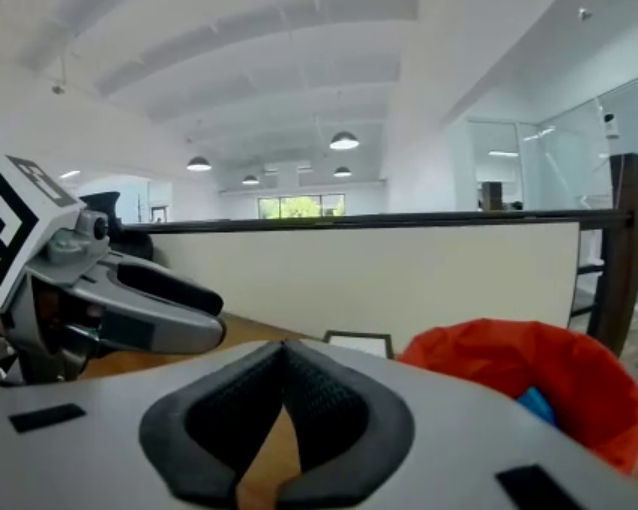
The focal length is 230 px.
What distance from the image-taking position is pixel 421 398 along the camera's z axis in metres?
0.062

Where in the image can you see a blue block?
[538,405]

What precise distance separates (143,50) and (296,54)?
7.879 ft

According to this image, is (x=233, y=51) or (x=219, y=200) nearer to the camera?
(x=233, y=51)

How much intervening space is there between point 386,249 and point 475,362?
0.434m

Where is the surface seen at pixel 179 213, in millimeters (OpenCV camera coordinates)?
(-3389, -961, 4794)

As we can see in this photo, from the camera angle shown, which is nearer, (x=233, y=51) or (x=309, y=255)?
(x=309, y=255)

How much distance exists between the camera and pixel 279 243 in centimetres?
62.9

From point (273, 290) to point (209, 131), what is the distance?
5289mm

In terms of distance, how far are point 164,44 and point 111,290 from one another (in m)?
4.129

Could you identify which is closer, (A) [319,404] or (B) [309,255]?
(A) [319,404]

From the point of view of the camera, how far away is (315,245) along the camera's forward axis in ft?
2.047

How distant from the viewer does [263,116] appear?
4.065 m

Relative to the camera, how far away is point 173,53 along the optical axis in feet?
7.118

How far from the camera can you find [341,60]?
2.845 meters

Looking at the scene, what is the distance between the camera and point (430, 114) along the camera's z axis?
2.652m

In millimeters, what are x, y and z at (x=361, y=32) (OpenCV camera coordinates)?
(717, -3083, 2314)

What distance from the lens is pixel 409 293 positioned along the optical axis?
0.628m
